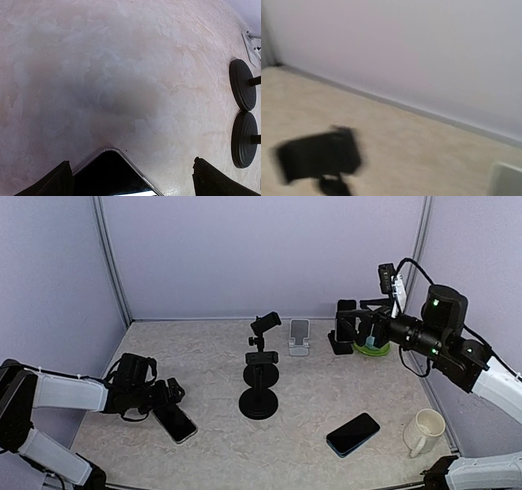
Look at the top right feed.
The z-distance from the camera to the point at column 289, row 16 is 88.0 cm.
From the lens, the point at column 347, row 27 is about 77.9 cm away.
Along the camera's viewing axis, the point at column 278, row 61 is 100.6 cm out.
The distance between the lens and the point at column 283, row 89 is 87.0 cm.
As the crow flies, the point at column 466, row 102 to the point at column 347, row 27 is 27.6 cm.
The straight-line distance between the point at column 283, row 89 and the point at column 278, row 61 is 16.4 cm.
